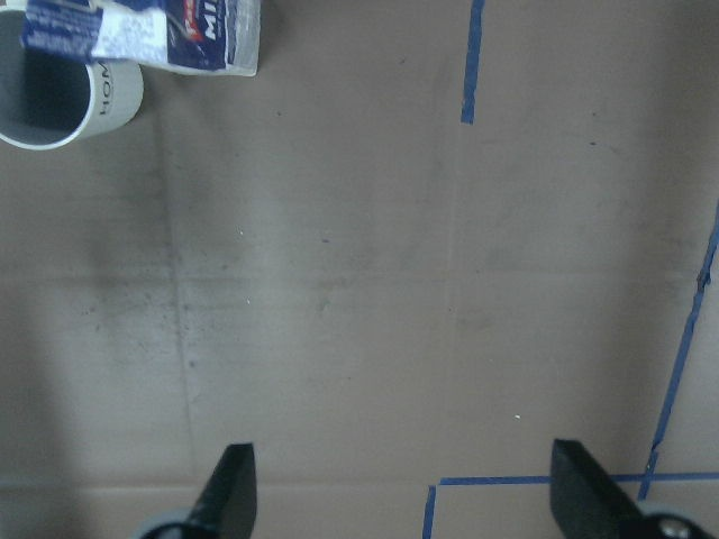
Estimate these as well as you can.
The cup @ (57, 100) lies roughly 38.5 cm from the fingertips.
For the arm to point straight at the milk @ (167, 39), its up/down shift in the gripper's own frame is 15.3 cm up.
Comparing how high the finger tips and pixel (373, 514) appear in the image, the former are higher.
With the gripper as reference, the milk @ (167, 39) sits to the left.
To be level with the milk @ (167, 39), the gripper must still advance 8.7 cm.
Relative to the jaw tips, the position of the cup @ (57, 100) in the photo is higher.
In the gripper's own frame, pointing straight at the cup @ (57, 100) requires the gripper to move up.
